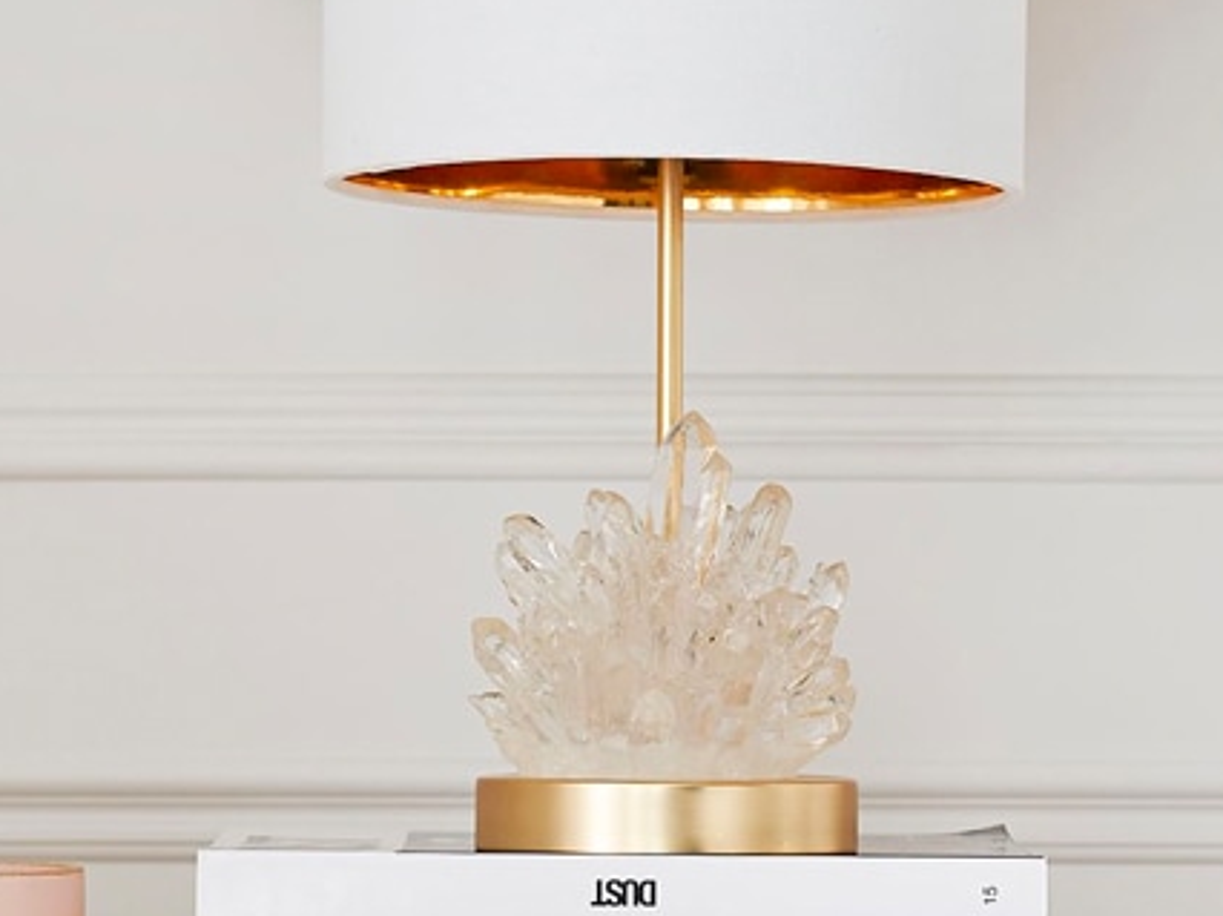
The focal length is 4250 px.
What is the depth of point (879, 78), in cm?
151.1
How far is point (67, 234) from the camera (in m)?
1.92
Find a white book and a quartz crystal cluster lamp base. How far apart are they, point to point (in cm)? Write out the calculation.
White book: pixel (621, 885), depth ≈ 152.9 cm
Quartz crystal cluster lamp base: pixel (664, 679), depth ≈ 157.0 cm
Offset in the image plane ≈ 7.5 cm
Depth offset = 157.0 − 152.9 = 4.1 cm
Straight-line distance = √(offset in the image plane² + depth offset²) = √(7.5² + 4.1²) = 8.5 cm
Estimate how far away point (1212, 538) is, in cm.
190.4
